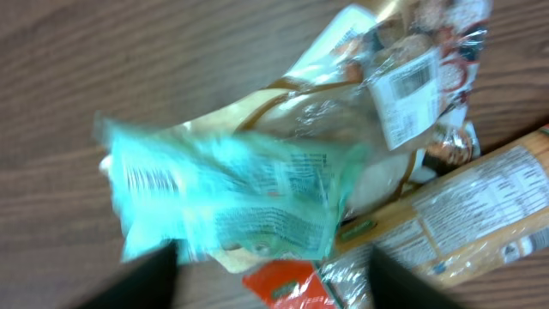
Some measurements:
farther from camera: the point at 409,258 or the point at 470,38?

the point at 409,258

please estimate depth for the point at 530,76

around 202 millimetres

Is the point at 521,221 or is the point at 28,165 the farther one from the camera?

the point at 28,165

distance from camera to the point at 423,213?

around 203 millimetres

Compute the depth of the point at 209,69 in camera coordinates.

around 227 millimetres

